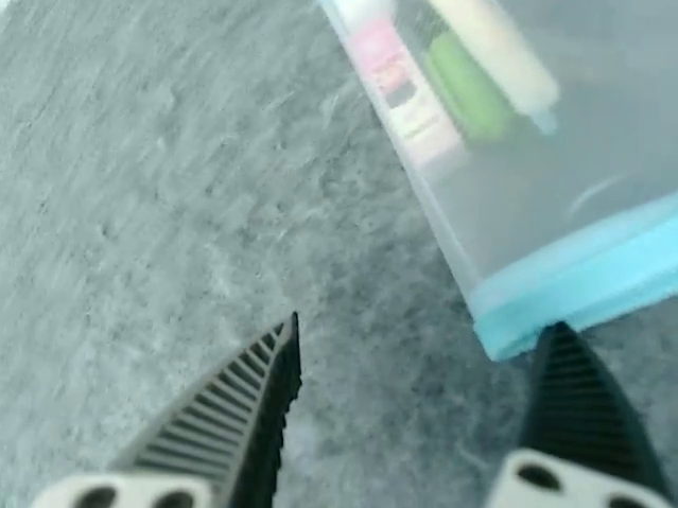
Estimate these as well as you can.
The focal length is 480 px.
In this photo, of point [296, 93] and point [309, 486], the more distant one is point [296, 93].
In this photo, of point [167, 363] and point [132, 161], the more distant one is point [132, 161].
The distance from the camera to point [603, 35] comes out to 13.5 cm.
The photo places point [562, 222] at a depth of 13.3 cm.
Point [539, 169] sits 13.7 cm from the camera.
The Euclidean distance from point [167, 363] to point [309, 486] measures 7.3 cm.
